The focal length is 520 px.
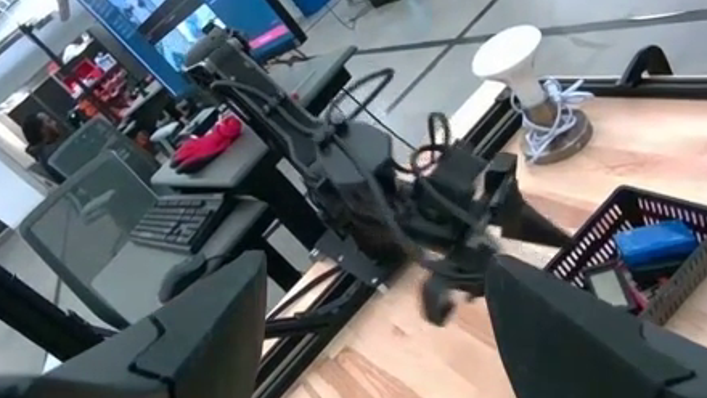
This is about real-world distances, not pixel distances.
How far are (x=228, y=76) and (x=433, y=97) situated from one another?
8.740 feet

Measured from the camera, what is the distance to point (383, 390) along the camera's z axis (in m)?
0.64

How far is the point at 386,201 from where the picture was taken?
47.9 centimetres

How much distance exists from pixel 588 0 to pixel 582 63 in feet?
1.99

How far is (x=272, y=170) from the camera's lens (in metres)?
1.09

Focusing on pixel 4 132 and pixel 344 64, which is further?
pixel 4 132

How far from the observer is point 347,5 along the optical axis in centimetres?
554.5

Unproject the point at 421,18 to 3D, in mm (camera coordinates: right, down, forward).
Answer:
(557, -1491, 4293)

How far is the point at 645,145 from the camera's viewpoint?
2.162 ft

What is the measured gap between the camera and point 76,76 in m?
4.45

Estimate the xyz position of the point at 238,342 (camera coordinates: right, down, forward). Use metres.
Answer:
(-0.019, 0.023, 0.084)

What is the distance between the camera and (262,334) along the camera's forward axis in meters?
0.10

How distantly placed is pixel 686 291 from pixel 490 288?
0.47 m

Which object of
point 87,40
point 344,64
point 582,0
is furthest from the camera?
point 87,40

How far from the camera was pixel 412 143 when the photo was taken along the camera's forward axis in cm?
289.4

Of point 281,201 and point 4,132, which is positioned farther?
point 4,132

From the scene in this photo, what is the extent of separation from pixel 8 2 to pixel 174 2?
427.3 cm
